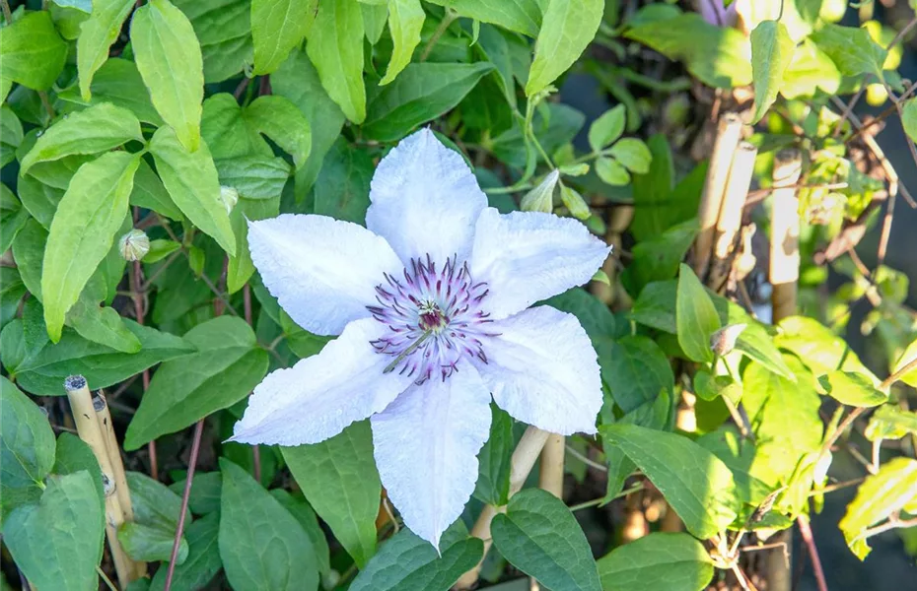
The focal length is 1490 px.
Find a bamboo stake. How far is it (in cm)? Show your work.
Pixel: (118, 469)
Edges: (99, 392), (142, 577)
Span in pixels = √((142 - 99)² + (577 - 392)²) = 190 px
True span ≈ 7.2 cm
Depth = focal length · true span / span in pixels = 1490 · 7.2 / 190 = 56.5 cm
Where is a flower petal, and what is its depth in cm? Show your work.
Pixel: (433, 448)
Edges: (413, 531), (460, 365)
Span in pixels = √((460 - 413)² + (531 - 365)²) = 173 px
True span ≈ 6.0 cm
Depth = focal length · true span / span in pixels = 1490 · 6.0 / 173 = 51.7 cm
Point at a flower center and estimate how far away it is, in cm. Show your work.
Pixel: (431, 319)
Edges: (402, 373), (462, 263)
Span in pixels = √((462 - 402)² + (373 - 263)²) = 125 px
True span ≈ 4.6 cm
Depth = focal length · true span / span in pixels = 1490 · 4.6 / 125 = 54.8 cm
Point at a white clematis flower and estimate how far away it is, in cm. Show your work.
Pixel: (425, 327)
Edges: (316, 442), (514, 212)
Span in pixels = √((514 - 316)² + (442 - 212)²) = 303 px
True span ≈ 10.8 cm
Depth = focal length · true span / span in pixels = 1490 · 10.8 / 303 = 53.1 cm
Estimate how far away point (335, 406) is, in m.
0.526
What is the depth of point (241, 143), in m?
0.553
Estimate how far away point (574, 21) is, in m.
0.501
